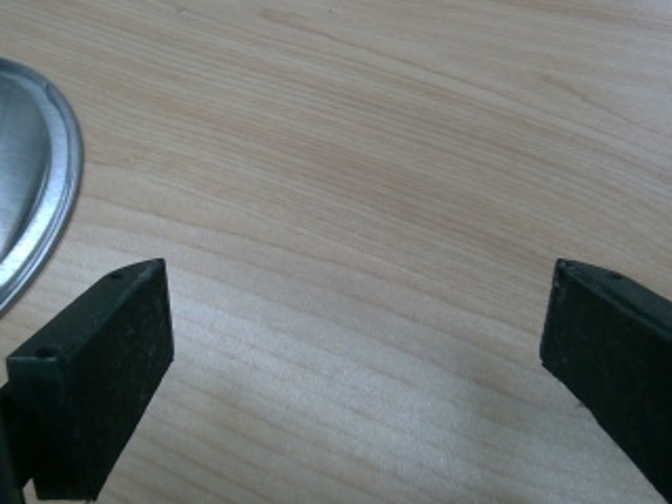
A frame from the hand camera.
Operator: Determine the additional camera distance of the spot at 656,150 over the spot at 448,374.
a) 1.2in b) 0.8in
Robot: a)
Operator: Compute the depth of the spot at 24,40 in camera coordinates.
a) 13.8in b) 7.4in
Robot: b)
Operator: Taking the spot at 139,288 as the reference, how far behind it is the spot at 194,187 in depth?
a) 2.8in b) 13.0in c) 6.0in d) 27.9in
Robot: a)
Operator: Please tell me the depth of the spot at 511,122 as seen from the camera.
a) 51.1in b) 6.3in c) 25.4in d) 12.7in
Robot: b)
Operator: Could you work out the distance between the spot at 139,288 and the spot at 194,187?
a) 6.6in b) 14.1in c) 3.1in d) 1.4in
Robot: c)
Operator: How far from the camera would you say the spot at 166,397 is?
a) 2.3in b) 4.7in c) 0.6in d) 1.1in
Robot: b)
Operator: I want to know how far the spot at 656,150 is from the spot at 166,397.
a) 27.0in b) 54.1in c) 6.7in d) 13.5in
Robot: c)
